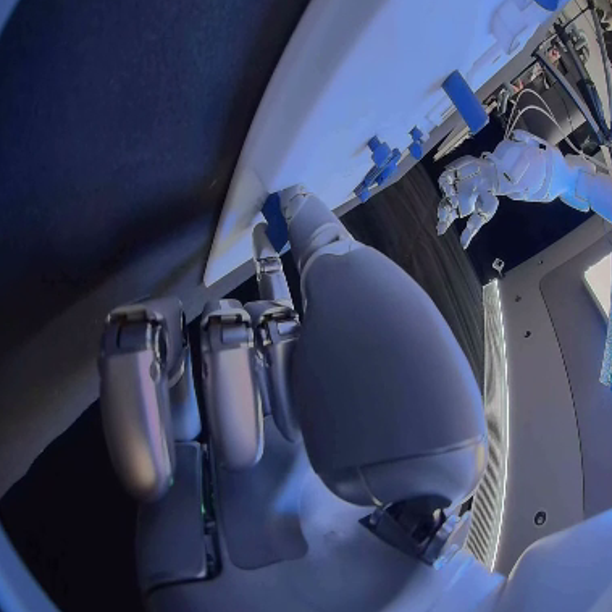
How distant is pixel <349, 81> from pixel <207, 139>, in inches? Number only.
2.0
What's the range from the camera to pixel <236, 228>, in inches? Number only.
4.9
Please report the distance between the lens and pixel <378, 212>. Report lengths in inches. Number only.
45.8
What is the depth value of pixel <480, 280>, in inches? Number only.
94.4
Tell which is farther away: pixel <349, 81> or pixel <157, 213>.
pixel <157, 213>
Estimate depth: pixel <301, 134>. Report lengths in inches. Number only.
2.6
